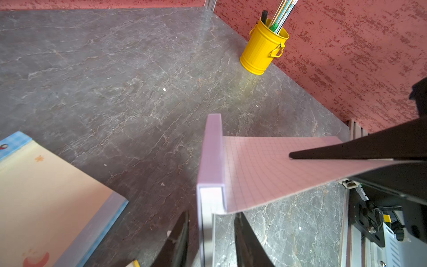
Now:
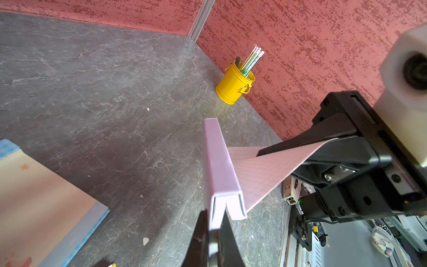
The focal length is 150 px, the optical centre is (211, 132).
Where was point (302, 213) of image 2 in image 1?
[367, 198]
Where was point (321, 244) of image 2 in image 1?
[398, 238]
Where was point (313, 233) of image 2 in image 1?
[385, 223]
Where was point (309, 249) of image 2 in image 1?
[382, 245]
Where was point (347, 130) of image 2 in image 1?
moved
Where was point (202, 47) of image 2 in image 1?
[221, 16]
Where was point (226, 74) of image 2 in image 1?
[252, 37]
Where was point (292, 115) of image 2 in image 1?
[343, 77]
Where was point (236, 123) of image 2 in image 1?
[268, 95]
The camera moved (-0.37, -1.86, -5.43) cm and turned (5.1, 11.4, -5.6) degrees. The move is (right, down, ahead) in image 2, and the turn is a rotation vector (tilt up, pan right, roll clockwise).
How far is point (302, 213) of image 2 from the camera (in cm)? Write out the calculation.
In image 1: (367, 198)
Lens distortion: small, but non-square pixels can throw off triangulation
Depth ~ 42.1 cm
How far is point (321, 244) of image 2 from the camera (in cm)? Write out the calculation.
In image 1: (398, 238)
Lens distortion: small, but non-square pixels can throw off triangulation
Depth ~ 42.1 cm
